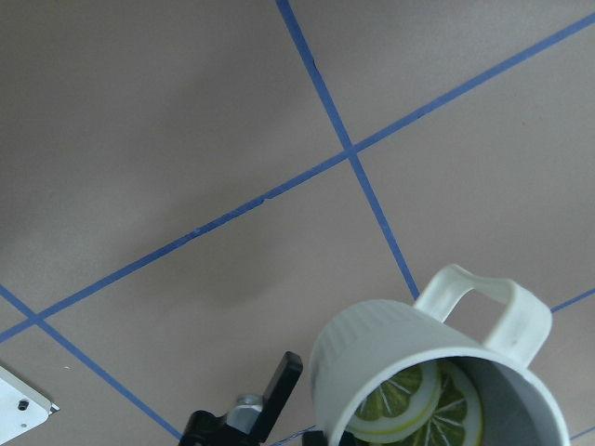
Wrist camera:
[INFO] front-most of the spot at x=52, y=274, the spot at x=23, y=419: the spot at x=52, y=274
[INFO] point-to-point distance the spot at x=52, y=274–the spot at x=578, y=297: 0.71 m
[INFO] closer one (the spot at x=529, y=130, the spot at x=160, y=51): the spot at x=160, y=51
[INFO] the spot at x=17, y=228 depth: 0.43 m
